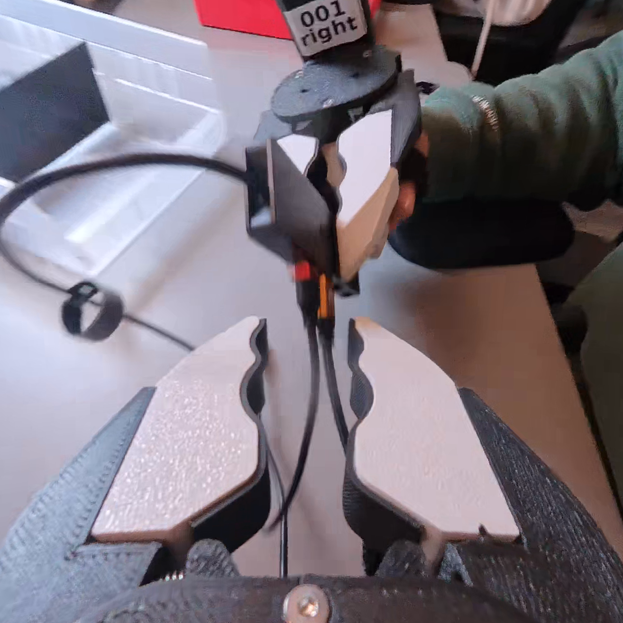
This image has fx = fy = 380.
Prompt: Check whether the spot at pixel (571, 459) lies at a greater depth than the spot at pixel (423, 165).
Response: yes

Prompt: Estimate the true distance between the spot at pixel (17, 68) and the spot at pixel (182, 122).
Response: 22 cm

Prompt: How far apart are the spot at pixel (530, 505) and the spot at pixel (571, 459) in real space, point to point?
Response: 25 cm

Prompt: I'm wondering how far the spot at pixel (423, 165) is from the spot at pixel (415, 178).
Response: 1 cm

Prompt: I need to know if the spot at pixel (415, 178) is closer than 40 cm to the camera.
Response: yes

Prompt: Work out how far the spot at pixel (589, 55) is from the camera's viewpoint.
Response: 36 cm

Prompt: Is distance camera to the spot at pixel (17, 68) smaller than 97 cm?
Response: yes

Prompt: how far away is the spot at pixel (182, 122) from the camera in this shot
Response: 41 cm

